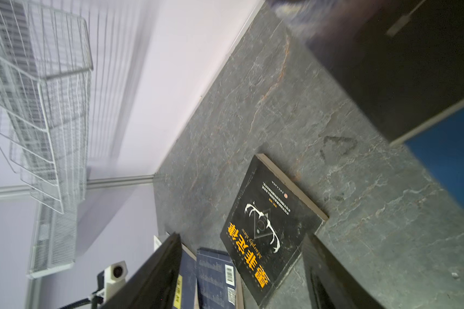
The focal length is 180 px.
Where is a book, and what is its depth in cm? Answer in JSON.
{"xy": [273, 215], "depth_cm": 30.4}
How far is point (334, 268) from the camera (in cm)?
6.8
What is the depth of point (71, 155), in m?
0.38
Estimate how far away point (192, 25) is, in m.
0.39
